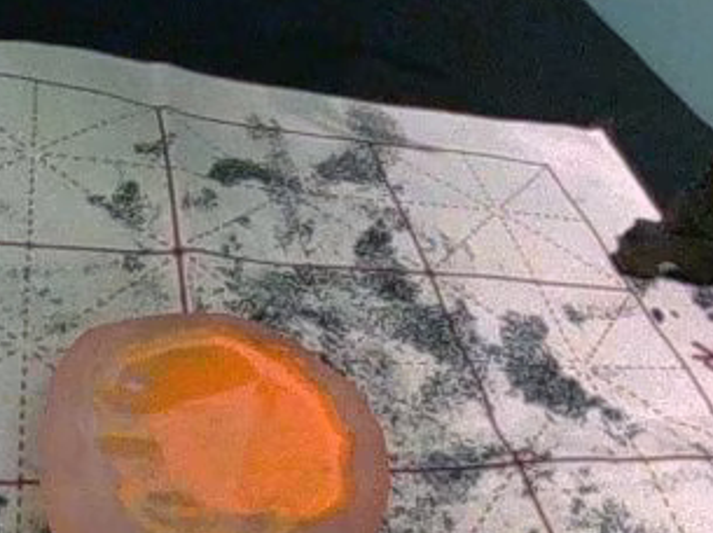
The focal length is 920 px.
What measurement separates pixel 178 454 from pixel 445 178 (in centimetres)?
22.6

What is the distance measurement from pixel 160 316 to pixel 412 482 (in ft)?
0.304

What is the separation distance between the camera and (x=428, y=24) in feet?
1.905

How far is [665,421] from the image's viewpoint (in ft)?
1.087

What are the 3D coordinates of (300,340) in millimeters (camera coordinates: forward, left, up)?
(316, 19, -25)

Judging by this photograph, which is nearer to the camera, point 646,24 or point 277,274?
point 277,274

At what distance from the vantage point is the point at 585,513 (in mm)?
283

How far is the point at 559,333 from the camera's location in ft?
1.180

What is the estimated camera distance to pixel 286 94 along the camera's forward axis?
0.454 metres

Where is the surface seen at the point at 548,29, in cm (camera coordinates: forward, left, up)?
(63.9, -13.3, 16.4)

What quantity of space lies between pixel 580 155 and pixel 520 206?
0.083m

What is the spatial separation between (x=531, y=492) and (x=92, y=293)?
15.6 centimetres

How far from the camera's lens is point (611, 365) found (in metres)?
0.351

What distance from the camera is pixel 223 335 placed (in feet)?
0.929

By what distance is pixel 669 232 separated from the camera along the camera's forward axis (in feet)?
1.315

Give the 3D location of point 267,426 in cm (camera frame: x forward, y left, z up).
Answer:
(26.0, 2.5, -4.5)

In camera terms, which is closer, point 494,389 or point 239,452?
point 239,452

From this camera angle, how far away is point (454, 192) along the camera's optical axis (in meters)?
0.425

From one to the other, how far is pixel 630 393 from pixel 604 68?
1.089 feet

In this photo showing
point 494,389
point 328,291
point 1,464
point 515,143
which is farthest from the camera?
point 515,143

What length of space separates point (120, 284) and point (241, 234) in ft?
0.182

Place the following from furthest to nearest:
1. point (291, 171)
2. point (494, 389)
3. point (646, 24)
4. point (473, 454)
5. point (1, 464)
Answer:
point (646, 24), point (291, 171), point (494, 389), point (473, 454), point (1, 464)

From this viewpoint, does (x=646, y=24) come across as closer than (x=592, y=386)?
No
